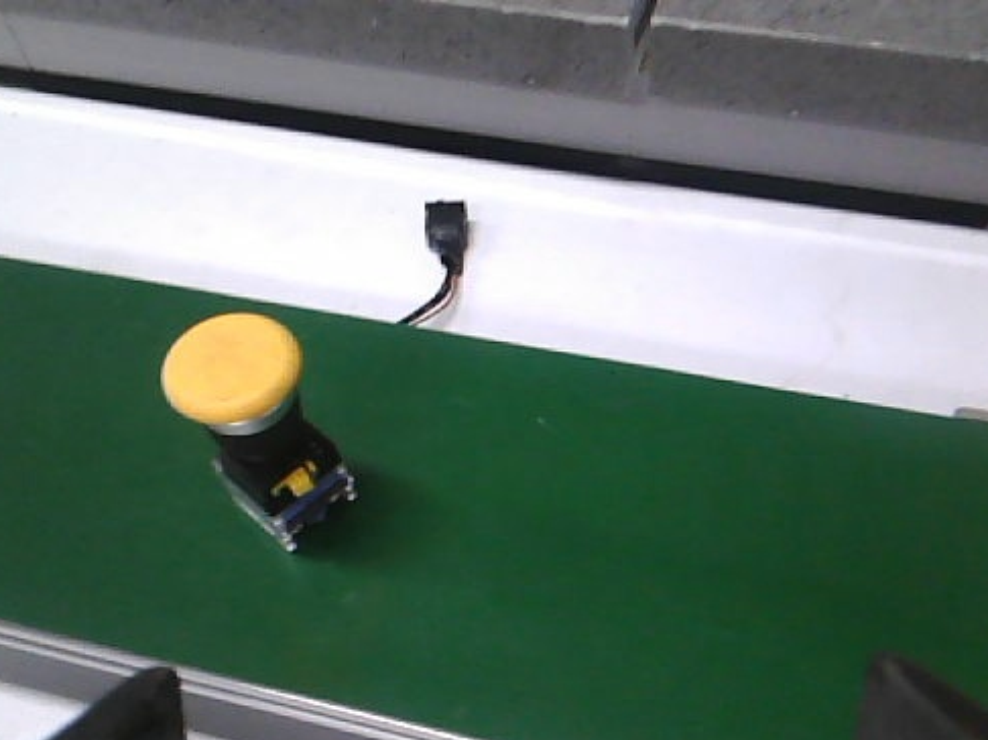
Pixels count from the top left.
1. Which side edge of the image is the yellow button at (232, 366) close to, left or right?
left
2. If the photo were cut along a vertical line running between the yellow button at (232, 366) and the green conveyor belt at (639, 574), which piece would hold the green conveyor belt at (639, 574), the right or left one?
right
